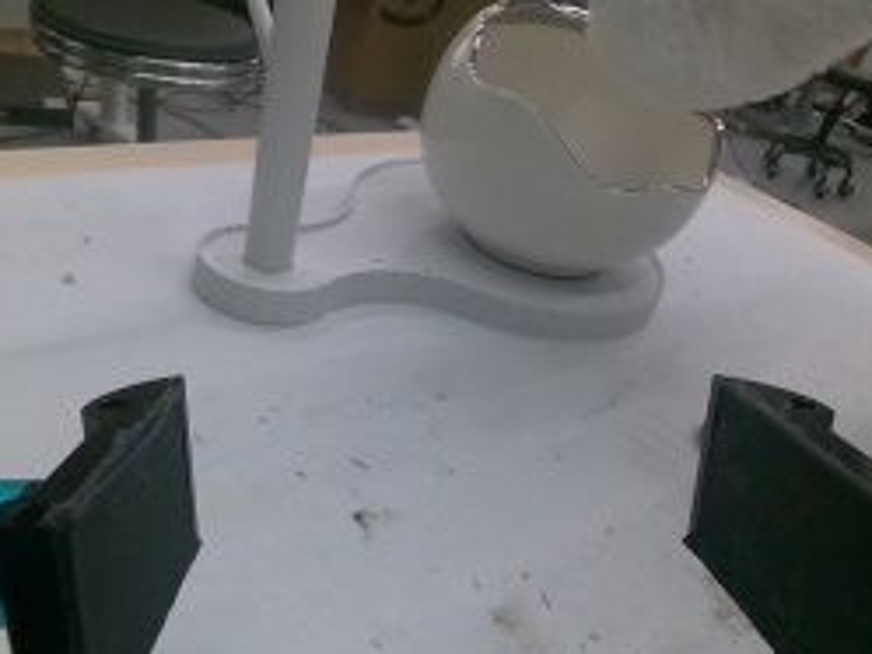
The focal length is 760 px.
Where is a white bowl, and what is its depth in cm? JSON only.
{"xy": [565, 166], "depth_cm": 30.0}
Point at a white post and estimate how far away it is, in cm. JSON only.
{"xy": [281, 201], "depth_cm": 29.3}
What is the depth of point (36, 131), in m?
1.976
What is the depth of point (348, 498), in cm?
23.6
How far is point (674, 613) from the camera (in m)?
0.228
